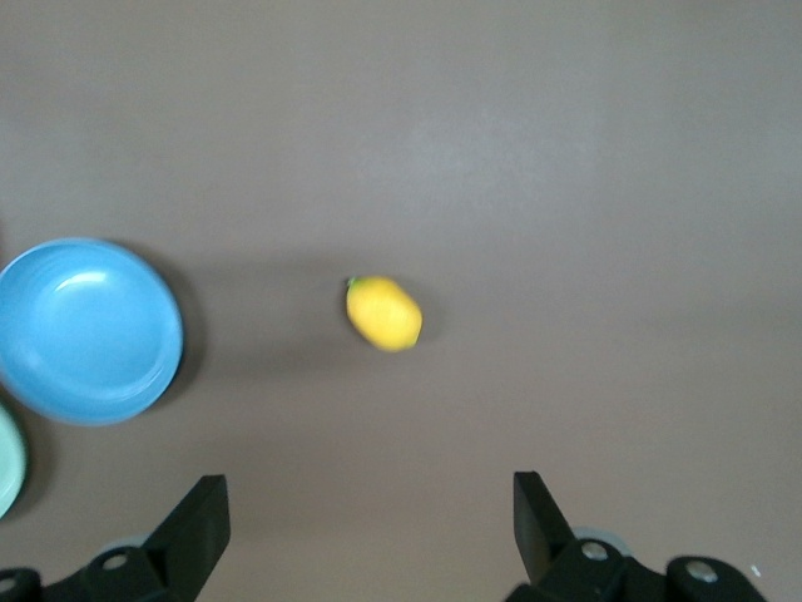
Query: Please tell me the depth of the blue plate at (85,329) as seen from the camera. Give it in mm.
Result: Around 528 millimetres.
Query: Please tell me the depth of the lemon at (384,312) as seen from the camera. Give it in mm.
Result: Around 492 millimetres.
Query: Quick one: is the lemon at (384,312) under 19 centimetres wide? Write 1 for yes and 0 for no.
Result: 1
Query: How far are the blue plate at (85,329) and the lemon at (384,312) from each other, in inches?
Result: My estimate is 13.1 inches.
